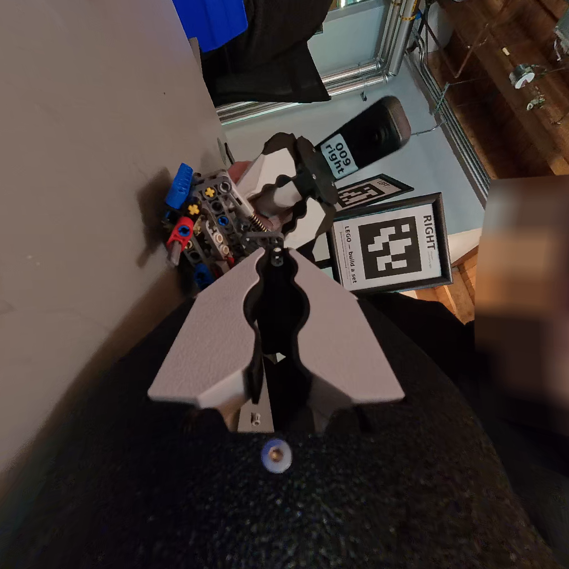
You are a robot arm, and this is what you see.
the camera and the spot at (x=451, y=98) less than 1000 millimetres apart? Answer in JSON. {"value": false}
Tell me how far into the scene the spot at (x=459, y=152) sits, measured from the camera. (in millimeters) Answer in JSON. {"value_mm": 2903}
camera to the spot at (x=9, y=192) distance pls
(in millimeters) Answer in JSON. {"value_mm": 62}
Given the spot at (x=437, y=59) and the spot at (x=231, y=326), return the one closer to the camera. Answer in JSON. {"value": "spot at (x=231, y=326)"}
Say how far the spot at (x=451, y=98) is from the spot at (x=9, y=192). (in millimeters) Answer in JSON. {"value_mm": 4354}
